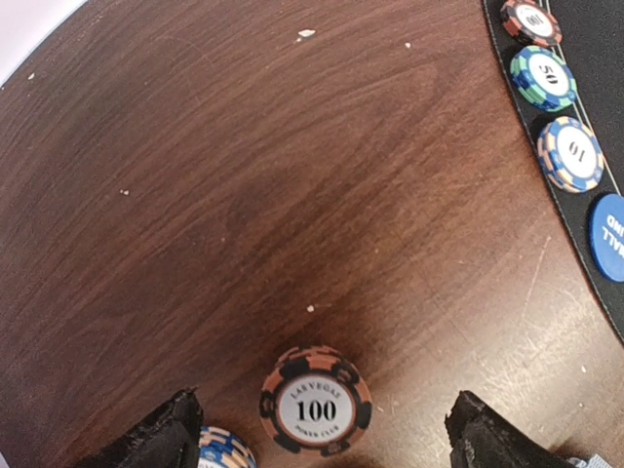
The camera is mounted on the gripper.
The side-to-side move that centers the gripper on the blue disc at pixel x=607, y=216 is 15.5 cm to the right.
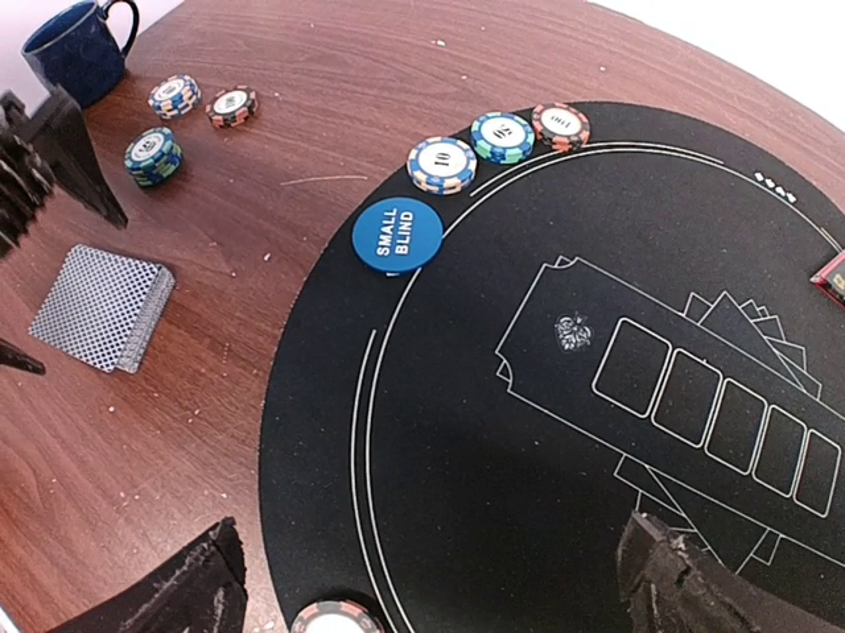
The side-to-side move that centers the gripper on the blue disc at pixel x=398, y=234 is 1.9 cm to the left.
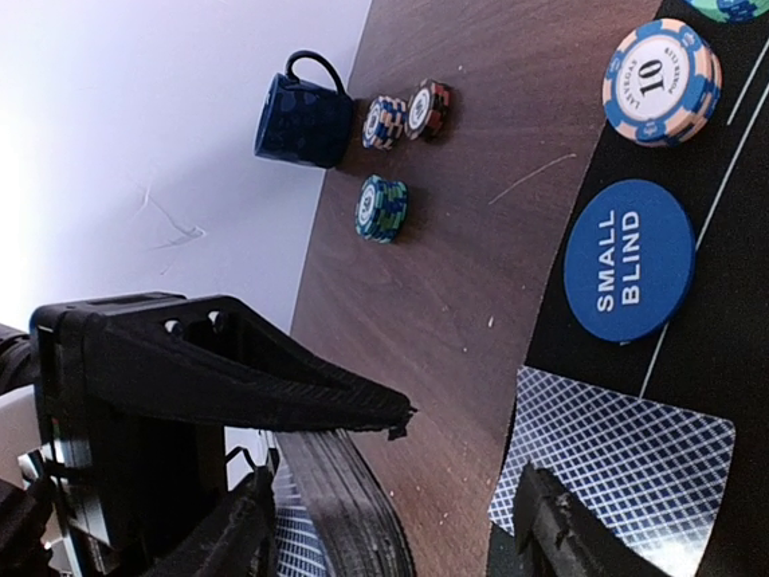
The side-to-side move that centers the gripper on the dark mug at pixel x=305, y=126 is 8.5 cm to the left.
